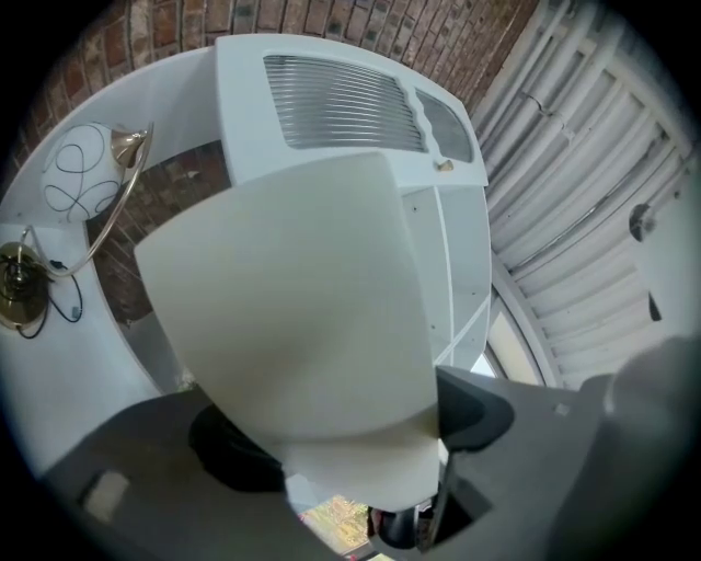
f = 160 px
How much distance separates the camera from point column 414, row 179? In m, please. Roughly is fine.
About 0.21 m.
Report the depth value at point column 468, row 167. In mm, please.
About 301 mm.
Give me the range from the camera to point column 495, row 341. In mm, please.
About 1142 mm.
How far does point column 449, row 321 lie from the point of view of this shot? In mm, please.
About 352 mm.
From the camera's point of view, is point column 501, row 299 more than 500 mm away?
Yep.
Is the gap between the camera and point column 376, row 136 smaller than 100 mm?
Nope.
